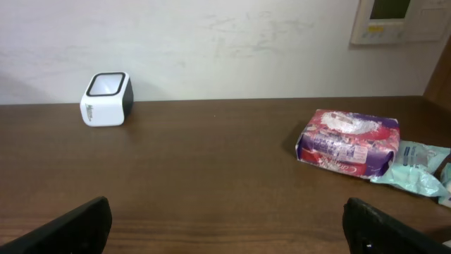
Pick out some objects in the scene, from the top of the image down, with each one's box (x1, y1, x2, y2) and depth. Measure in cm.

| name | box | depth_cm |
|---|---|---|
| white wall control panel | [351, 0, 451, 44] | 53.2 |
| white black cube device | [80, 72, 133, 126] | 49.2 |
| pink tissue pack | [295, 109, 400, 179] | 31.8 |
| light blue plastic packet | [371, 140, 451, 197] | 31.2 |

